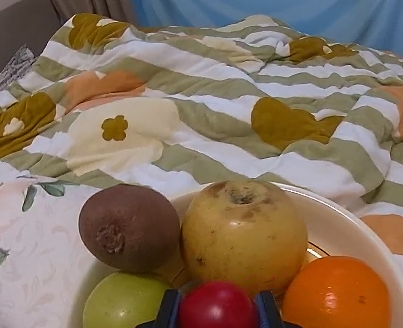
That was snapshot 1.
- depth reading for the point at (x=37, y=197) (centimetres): 28
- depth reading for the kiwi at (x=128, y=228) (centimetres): 13
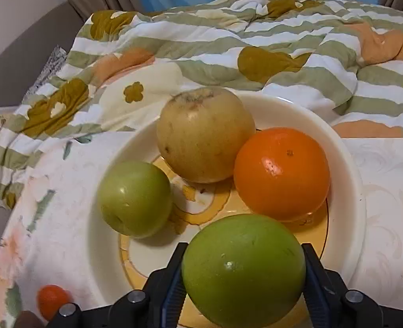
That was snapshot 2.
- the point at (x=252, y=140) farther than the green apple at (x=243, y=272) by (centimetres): 7
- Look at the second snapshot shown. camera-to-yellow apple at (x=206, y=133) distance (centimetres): 15
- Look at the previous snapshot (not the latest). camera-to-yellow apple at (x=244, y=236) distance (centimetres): 13
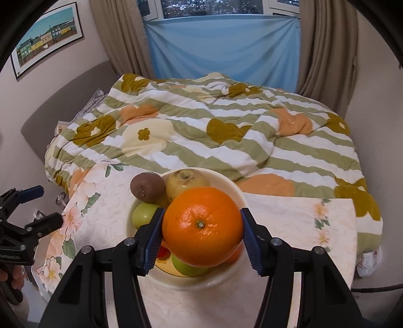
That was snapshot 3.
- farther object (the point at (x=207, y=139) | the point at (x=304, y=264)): point at (x=207, y=139)
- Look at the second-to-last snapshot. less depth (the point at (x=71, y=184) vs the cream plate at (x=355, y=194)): cream plate at (x=355, y=194)
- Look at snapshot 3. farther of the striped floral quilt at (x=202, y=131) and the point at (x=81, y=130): point at (x=81, y=130)
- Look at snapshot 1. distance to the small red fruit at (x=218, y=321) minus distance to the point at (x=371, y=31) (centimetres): -95
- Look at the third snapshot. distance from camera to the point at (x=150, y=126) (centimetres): 68
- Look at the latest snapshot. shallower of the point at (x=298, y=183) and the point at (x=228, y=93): point at (x=298, y=183)
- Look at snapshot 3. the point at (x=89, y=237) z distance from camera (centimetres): 24
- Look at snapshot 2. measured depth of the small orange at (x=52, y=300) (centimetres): 16
